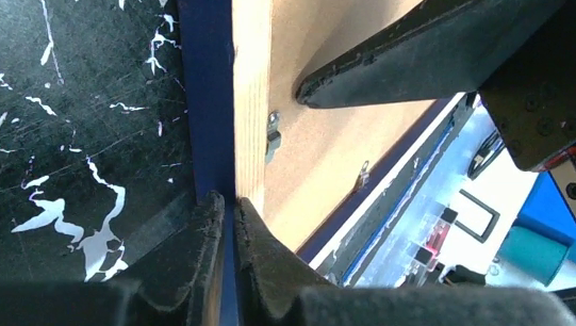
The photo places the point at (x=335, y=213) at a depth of 0.29 m.
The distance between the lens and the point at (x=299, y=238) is 0.25 m.
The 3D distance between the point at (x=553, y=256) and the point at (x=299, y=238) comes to 2.64 m.
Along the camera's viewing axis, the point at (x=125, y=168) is 0.12 m out.
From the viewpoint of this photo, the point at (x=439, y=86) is 0.18 m away.
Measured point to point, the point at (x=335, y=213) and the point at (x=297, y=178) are 0.08 m apart.
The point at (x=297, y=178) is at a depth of 0.21 m.
